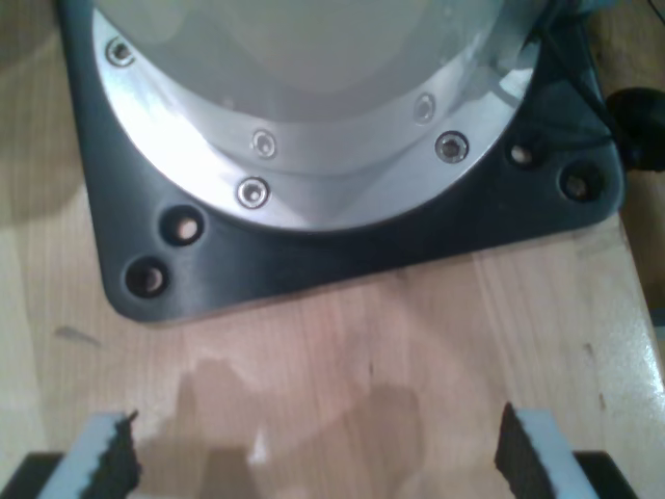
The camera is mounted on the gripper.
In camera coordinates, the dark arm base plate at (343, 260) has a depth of 18 cm.
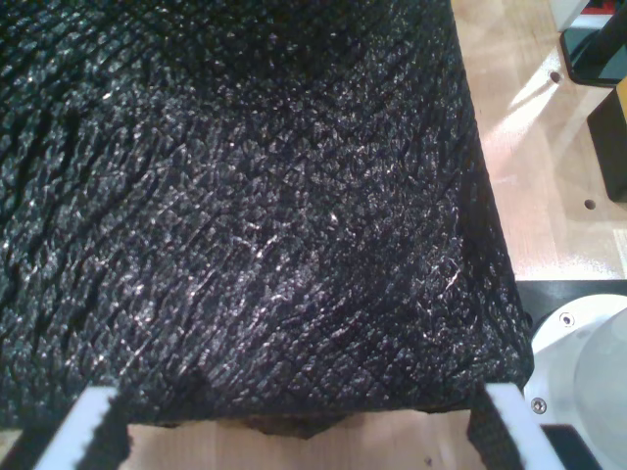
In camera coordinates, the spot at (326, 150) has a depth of 28 cm.
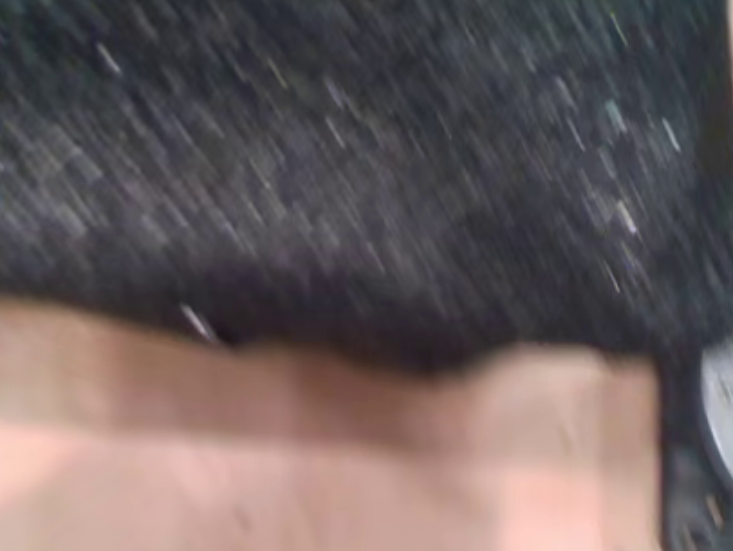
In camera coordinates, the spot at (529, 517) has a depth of 42 cm.
